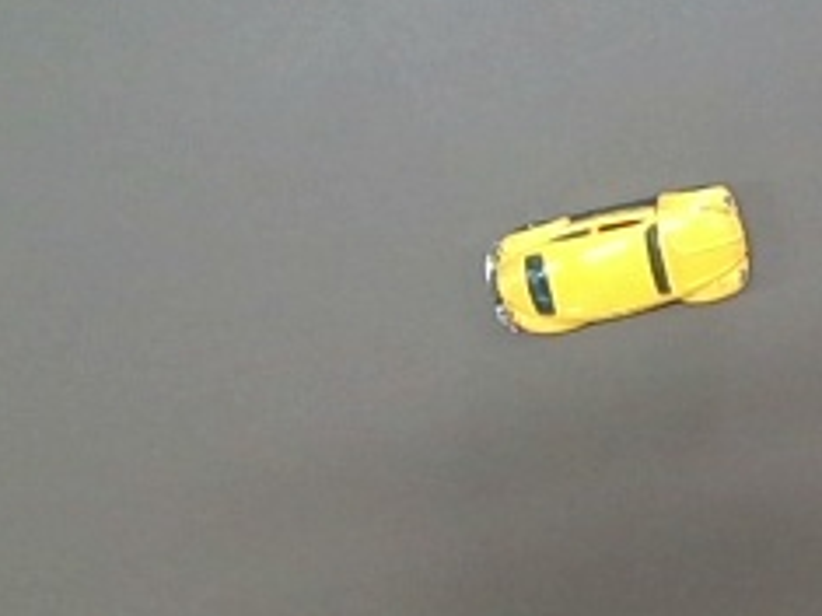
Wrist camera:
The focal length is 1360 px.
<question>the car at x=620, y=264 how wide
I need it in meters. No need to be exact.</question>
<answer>The width of the car at x=620, y=264 is 0.04 m.</answer>
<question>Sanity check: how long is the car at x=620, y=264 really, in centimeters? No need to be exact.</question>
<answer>The longest measurement of the car at x=620, y=264 is around 11 cm.</answer>
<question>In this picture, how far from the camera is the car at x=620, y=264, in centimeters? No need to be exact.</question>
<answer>The depth of the car at x=620, y=264 is 55 cm.</answer>
